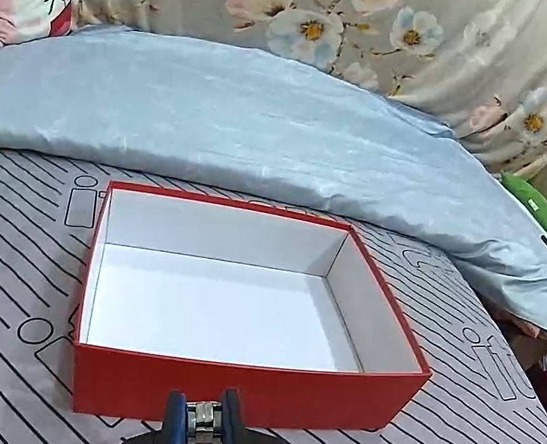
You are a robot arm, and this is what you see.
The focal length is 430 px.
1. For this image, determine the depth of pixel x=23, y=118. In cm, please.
45.8 cm
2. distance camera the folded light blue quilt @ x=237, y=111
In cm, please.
73.6 cm
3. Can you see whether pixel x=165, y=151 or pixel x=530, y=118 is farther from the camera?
Pixel x=530, y=118
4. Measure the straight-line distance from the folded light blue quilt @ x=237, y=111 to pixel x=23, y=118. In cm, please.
37.4 cm
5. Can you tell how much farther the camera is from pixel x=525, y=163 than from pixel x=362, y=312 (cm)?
90.9 cm
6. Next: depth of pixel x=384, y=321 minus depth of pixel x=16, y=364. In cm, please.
10.3 cm
